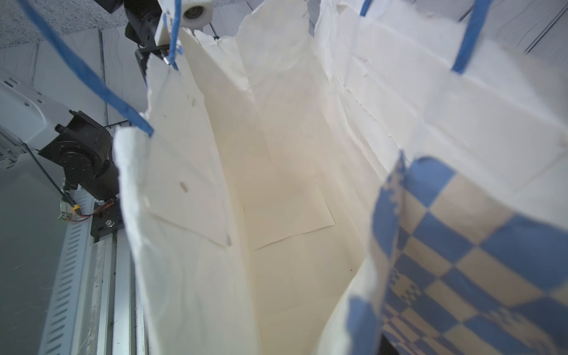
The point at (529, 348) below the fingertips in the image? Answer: Yes
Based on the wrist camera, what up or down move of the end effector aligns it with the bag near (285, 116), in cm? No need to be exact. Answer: Up 5 cm
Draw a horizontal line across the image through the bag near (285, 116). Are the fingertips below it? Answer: Yes
